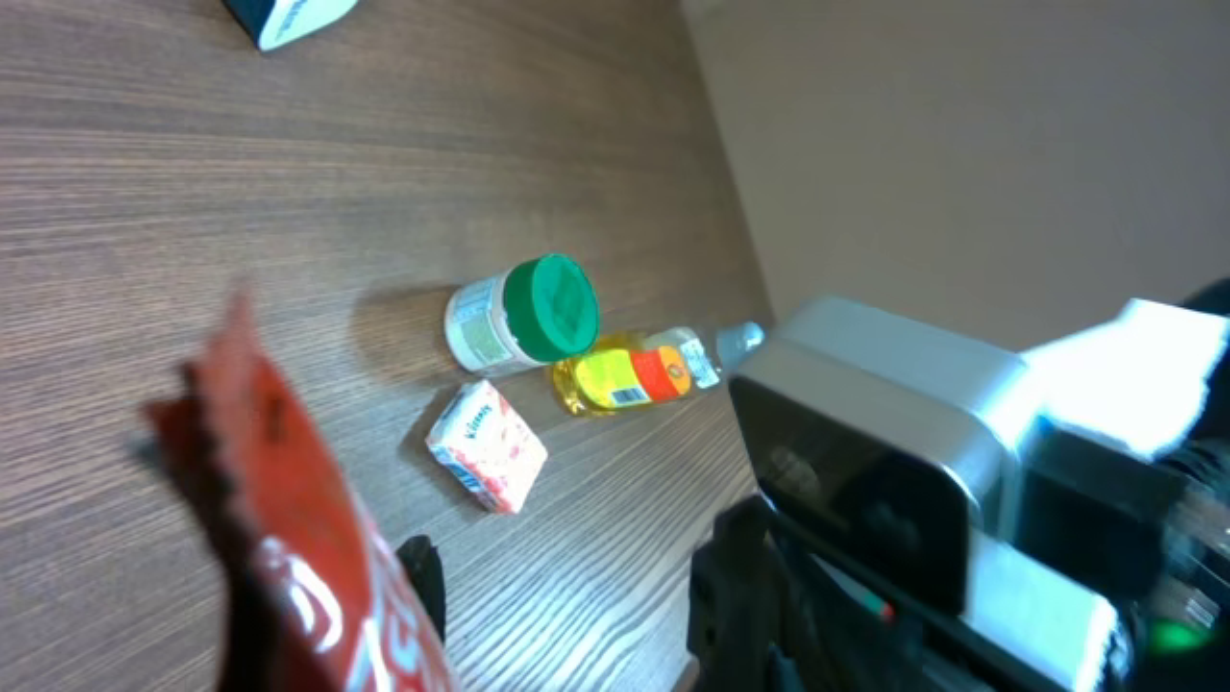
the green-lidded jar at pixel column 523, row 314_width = 2.4 in
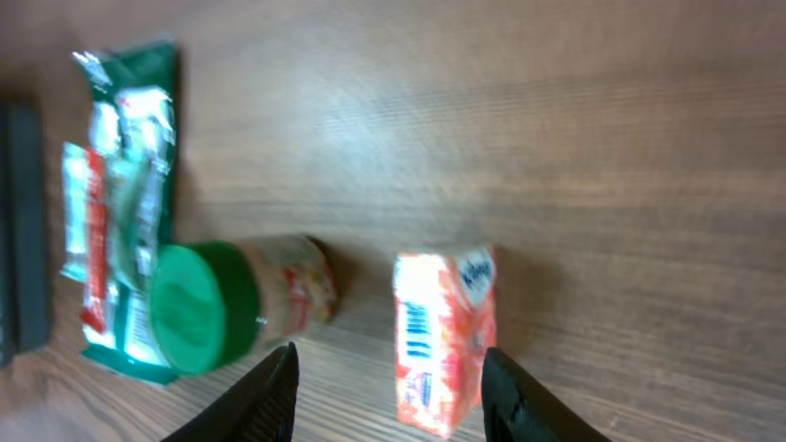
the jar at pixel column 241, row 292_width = 2.2 in
